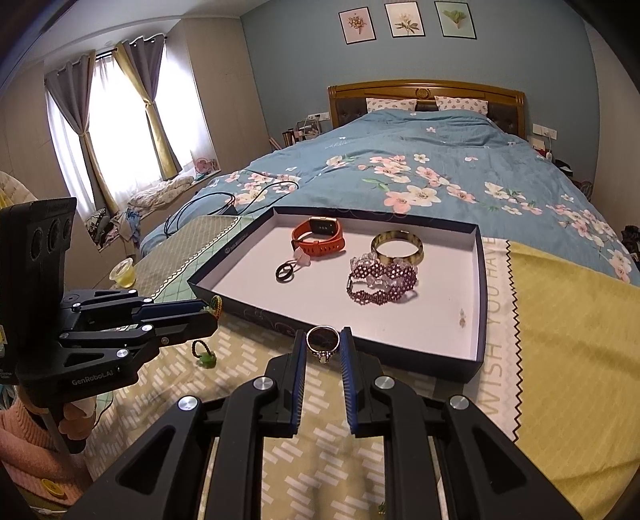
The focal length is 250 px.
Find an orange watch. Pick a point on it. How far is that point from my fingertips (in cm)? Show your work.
Where the fingertips would meet: pixel (323, 344), depth ≈ 12.9 cm
Orange watch: pixel (327, 226), depth ≈ 32.0 cm
Forward = object depth - fingertip depth = 32.0 - 12.9 = 19.1 cm
Right of the fingertips ≈ 0.7 cm
Down from the fingertips ≈ -10.3 cm
Straight-line distance = sqrt(forward^2 + right^2 + down^2) = sqrt(19.1^2 + 0.7^2 + (-10.3)^2) = 21.7 cm
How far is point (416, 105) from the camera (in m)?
1.54
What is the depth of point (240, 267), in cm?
31.2
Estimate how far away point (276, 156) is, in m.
1.21
